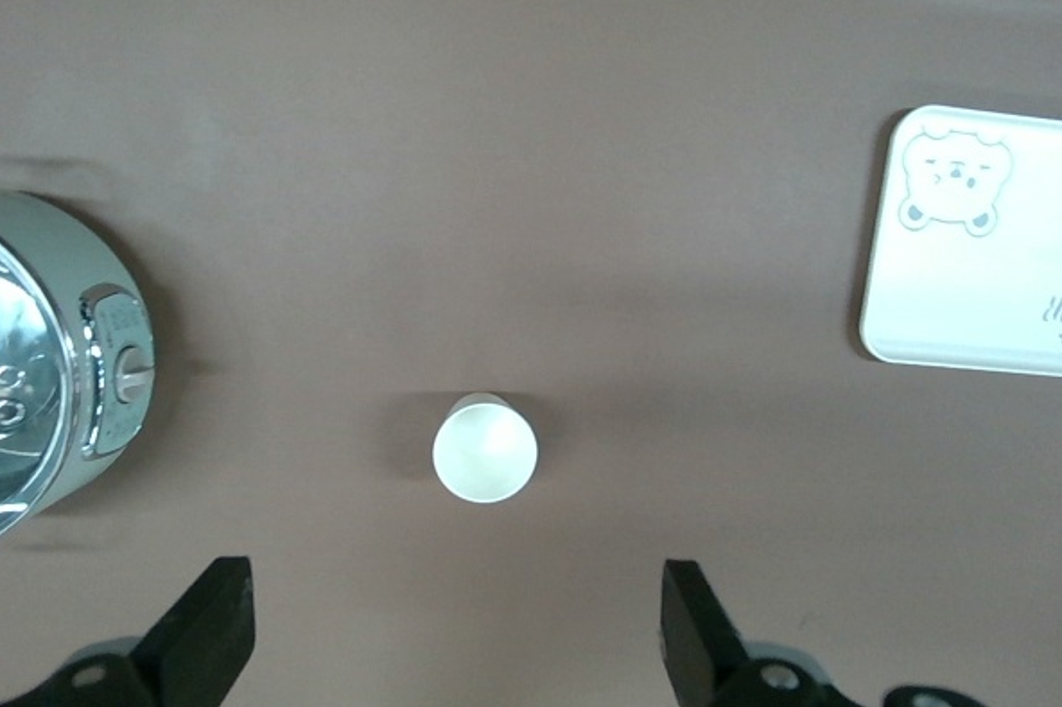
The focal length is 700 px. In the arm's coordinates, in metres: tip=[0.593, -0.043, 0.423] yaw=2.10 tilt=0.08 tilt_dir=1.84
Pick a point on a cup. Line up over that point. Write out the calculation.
Cup: pixel (485, 453)
Going straight down, the gripper lands at: (448, 353)
Gap right in the image ≈ 0.026 m
Gap up in the image ≈ -0.064 m
Image right, in the arm's axes = (cos(yaw), sin(yaw)) = (cos(2.10), sin(2.10)) = (-0.505, 0.863)
Image up, in the arm's axes = (-sin(yaw), cos(yaw)) = (-0.863, -0.505)
Move = gap right * image right + gap up * image up = 0.026 * (-0.505, 0.863) + (-0.064) * (-0.863, -0.505) = (0.042, 0.055) m
Target = tip + move = (0.593, -0.043) + (0.042, 0.055) = (0.635, 0.012) m
Distance to move = sqrt(0.042^2 + 0.055^2) = 0.069 m
Lined up before the move (within 0.02 m)? 0.069 >= 0.02, so no
